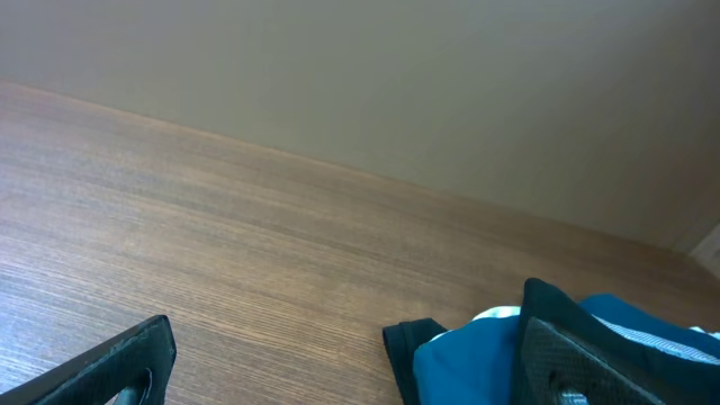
If the gripper moves 0.4 m in the direction it points, is it still short of the black cloth seen at 406,335, or not?
No.
The black cloth seen at 406,335 relative to the end effector axis, up/down, as seen from the wrist camera? [m] Tell me briefly.
0.159 m down in the tool frame.
How far sideways must you move the gripper to be aligned with the black cloth seen at 406,335? [m] Tell me briefly.
0.041 m to the right, approximately.
